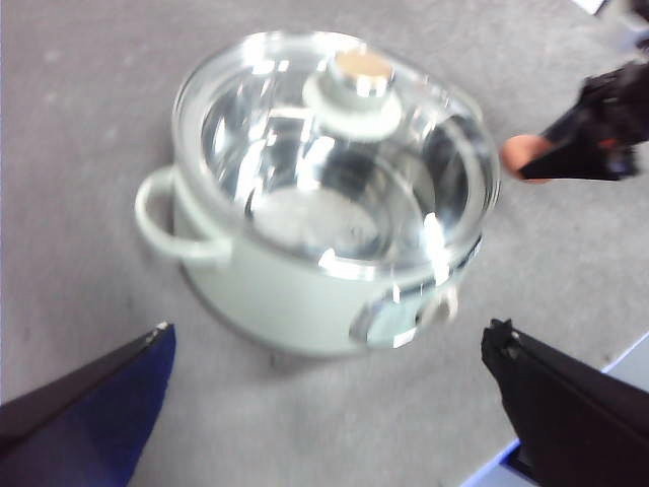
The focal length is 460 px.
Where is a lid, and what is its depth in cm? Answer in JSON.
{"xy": [352, 162], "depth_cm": 44.0}
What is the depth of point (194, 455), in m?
0.323
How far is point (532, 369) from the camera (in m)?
0.108
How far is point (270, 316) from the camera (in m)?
0.323
